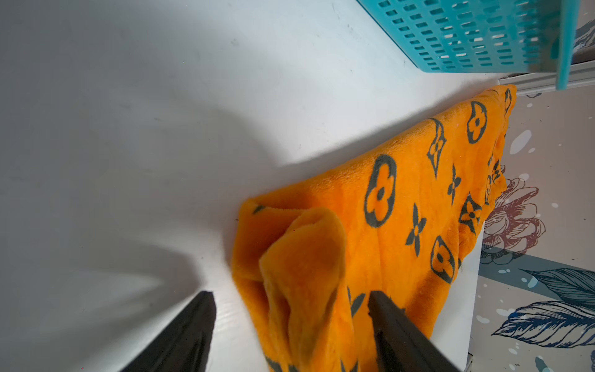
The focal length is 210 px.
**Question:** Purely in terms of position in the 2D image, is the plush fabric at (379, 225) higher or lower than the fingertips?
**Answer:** higher

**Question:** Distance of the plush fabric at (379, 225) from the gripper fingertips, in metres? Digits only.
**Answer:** 0.10

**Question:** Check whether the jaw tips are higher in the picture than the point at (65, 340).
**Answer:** yes

